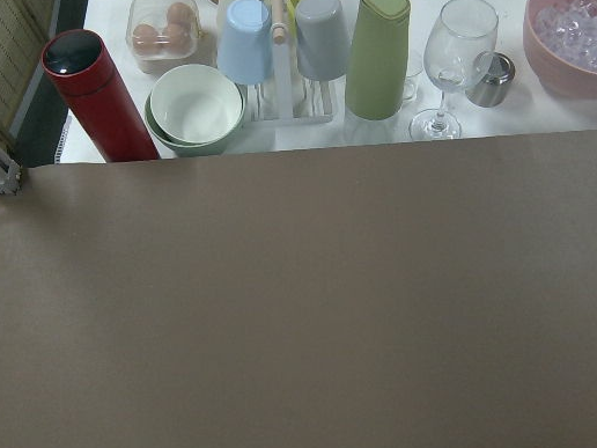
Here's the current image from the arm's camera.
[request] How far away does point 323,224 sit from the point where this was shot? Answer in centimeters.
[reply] 57.2
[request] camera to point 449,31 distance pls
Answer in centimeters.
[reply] 57.3
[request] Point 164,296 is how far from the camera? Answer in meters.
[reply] 0.543
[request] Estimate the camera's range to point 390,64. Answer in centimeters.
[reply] 57.1
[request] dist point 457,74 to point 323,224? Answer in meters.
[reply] 0.235
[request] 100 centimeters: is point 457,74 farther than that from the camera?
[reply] no
